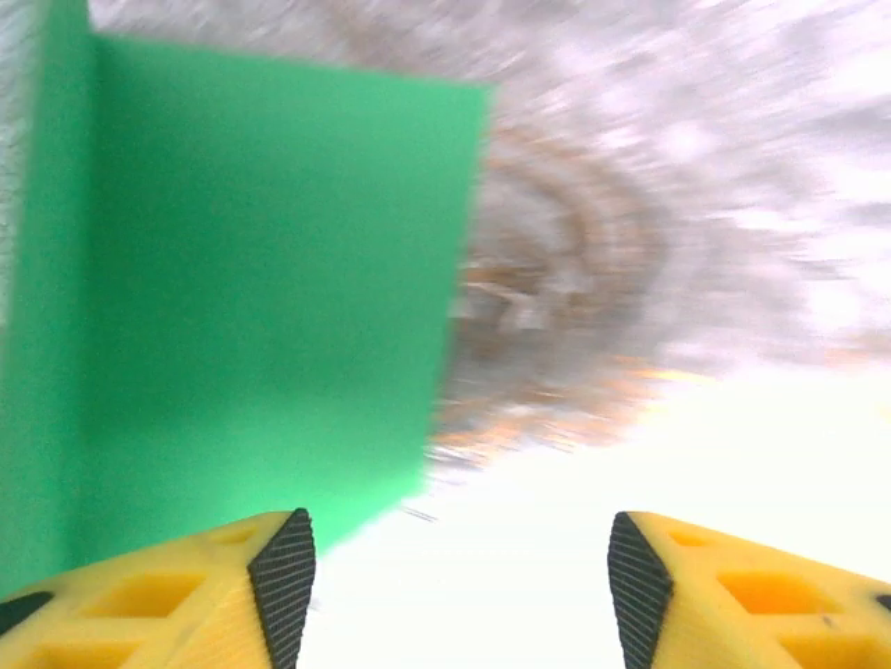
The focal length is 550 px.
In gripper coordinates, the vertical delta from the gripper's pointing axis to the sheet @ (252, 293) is 2.4 centimeters up.
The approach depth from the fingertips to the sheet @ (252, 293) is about 5.4 centimeters.
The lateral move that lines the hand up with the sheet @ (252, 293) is 5.0 centimeters to the left.
